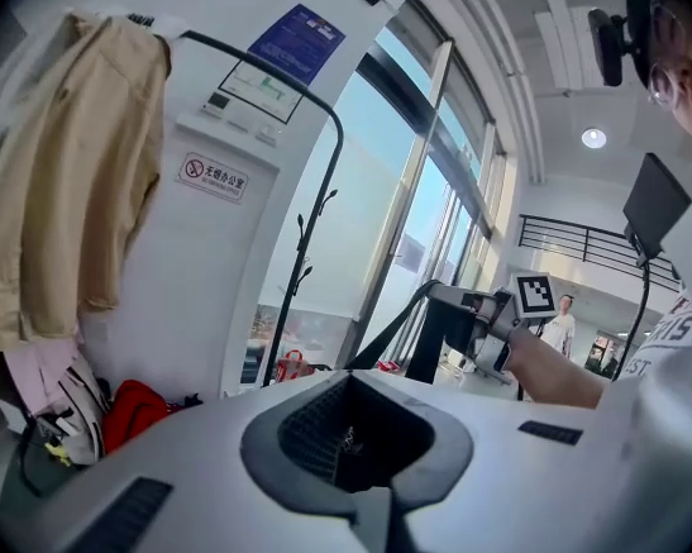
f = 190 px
The coat rack near column 296, row 273 — depth? Reply in plain English. I'd say 0.63 m.
Let me know the depth of the spot at pixel column 213, row 170. Reply in plain English. I'd estimate 0.58 m.
Can you tell if the spot at pixel column 449, row 171 is closer to the camera than the spot at pixel column 214, row 268? No
